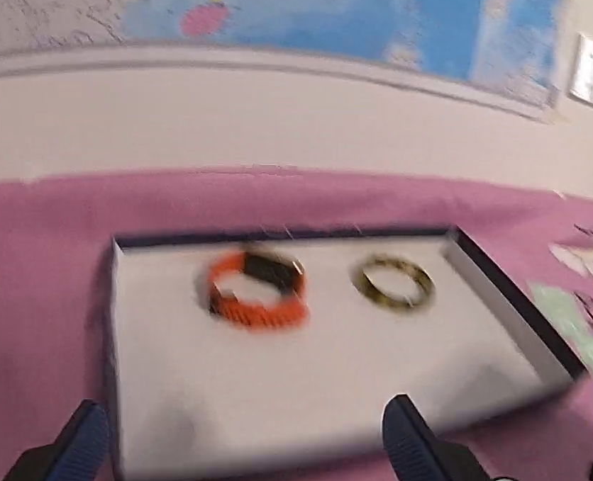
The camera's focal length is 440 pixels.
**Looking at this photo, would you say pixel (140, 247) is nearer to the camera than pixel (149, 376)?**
no

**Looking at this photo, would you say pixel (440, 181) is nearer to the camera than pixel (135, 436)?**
no

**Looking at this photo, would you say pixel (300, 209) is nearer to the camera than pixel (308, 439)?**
no

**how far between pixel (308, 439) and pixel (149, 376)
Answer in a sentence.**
The estimated distance from pixel (149, 376) to pixel (308, 439) is 9.6cm.

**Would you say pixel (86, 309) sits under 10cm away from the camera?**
no

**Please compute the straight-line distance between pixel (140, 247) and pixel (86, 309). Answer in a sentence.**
A string stretched from pixel (140, 247) to pixel (86, 309) would measure 6.1cm.

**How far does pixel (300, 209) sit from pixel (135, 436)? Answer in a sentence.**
The straight-line distance between pixel (135, 436) and pixel (300, 209) is 26.7cm.

